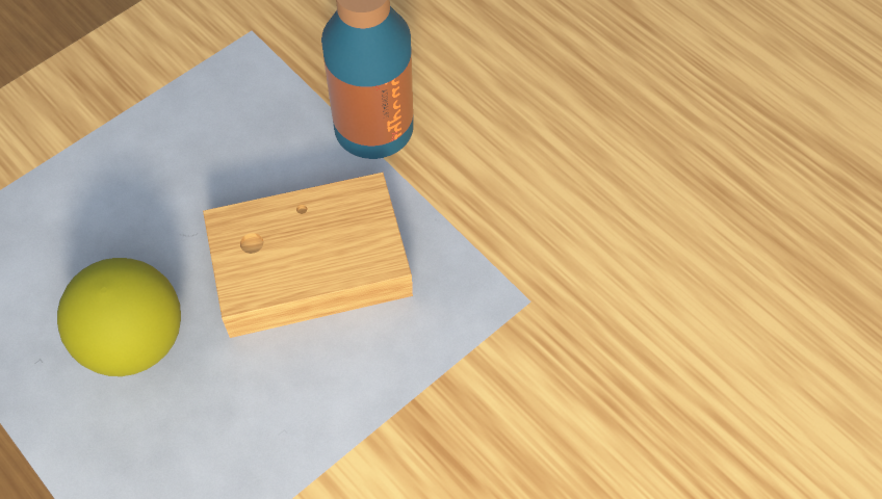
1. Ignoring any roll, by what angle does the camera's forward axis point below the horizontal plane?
61 deg
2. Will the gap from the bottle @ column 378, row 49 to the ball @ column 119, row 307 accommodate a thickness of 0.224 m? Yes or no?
no
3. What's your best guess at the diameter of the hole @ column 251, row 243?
0.014 m
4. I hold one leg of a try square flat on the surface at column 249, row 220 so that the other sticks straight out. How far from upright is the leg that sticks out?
0 deg
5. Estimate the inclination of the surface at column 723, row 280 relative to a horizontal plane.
0 deg
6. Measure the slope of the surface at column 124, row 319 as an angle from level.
35 deg
